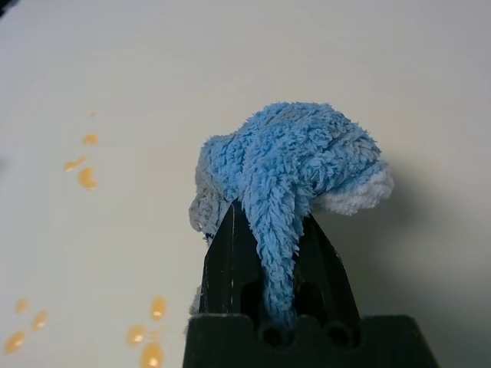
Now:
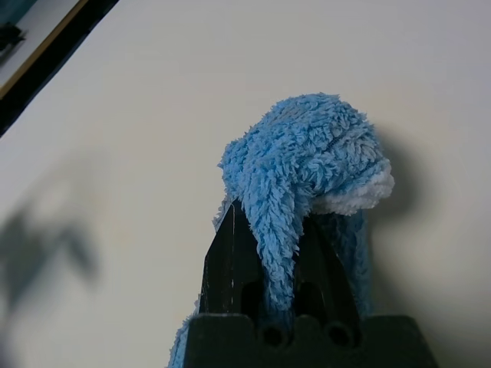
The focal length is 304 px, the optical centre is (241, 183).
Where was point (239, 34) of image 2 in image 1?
[55, 57]
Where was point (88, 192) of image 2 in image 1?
out of view
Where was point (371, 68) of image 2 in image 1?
[110, 65]
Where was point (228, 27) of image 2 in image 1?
[49, 54]
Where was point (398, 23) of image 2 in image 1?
[121, 45]
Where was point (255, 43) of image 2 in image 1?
[63, 61]
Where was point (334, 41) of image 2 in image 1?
[98, 55]
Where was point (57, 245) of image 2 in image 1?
out of view
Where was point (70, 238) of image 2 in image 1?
out of view
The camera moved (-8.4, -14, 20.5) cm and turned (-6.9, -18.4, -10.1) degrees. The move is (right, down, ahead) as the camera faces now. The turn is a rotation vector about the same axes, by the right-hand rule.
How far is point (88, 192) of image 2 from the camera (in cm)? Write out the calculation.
In image 1: out of view, so can't triangulate
Depth by eye ≈ 29.8 cm
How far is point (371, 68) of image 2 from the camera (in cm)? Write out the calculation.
In image 1: (110, 65)
Lens distortion: small
With the camera's turn undone = (110, 65) rotated by (6.9, 18.4, 10.1) degrees = (235, 18)
Parallax in x = 235 − 371 = -136 px
Pixels from centre = 235 − 241 = -6 px
Depth = (focal length × move right − pixels from centre × move ahead) / parallax = (304 × (-8.4) − (-6) × 20.5) / (-136) = (-2553.6 − (-123)) / (-136) = -2430.6 / (-136) = 17.9 cm
